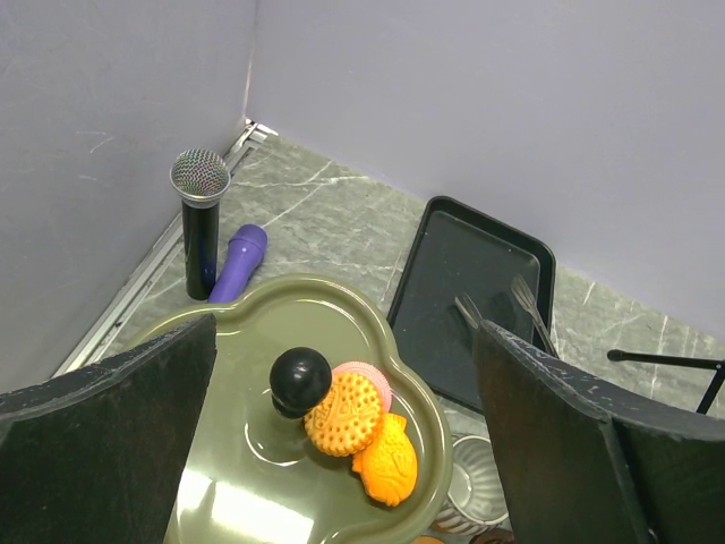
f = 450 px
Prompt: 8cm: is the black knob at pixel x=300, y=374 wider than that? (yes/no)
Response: no

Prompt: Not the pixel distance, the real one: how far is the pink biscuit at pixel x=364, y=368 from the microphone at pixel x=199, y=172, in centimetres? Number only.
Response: 23.6

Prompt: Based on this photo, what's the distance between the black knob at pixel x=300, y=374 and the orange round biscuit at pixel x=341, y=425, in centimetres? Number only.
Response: 6.3

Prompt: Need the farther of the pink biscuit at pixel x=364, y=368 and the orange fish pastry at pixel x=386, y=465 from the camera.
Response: pink biscuit

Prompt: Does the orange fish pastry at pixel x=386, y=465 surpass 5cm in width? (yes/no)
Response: no

